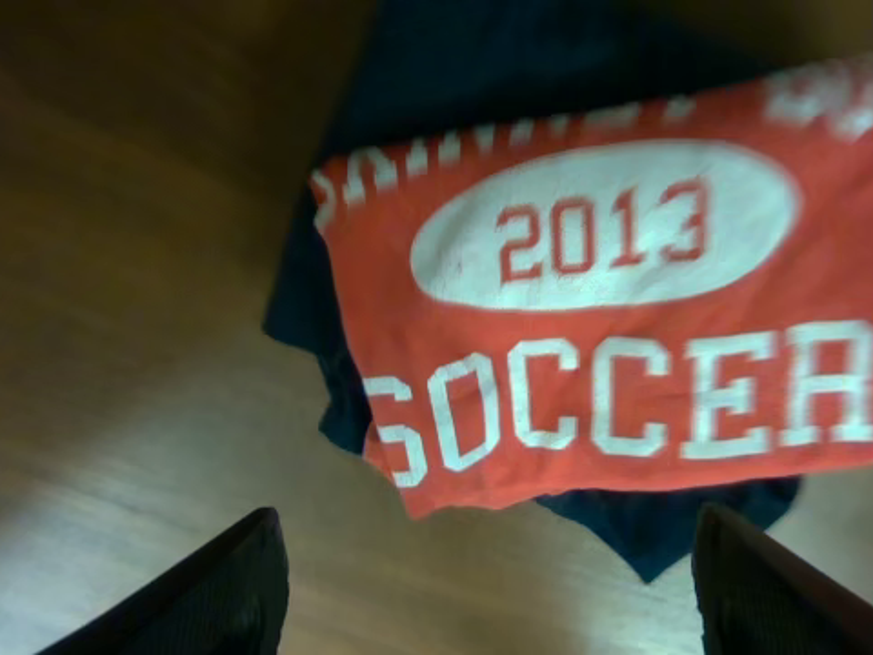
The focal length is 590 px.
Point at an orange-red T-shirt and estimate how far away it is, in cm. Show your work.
Location: (652, 279)
Edge pixels: (645, 102), (697, 485)
Size in the image = √((697 − 645)² + (485 − 102)²) = 387 px
Physical size ≈ 16.1 cm
Distance = focal length × physical size ÷ size in the image = 590 × 16.1 ÷ 387 = 24.5 cm
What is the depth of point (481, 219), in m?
0.235
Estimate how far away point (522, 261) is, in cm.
23.7
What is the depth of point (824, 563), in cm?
35.9
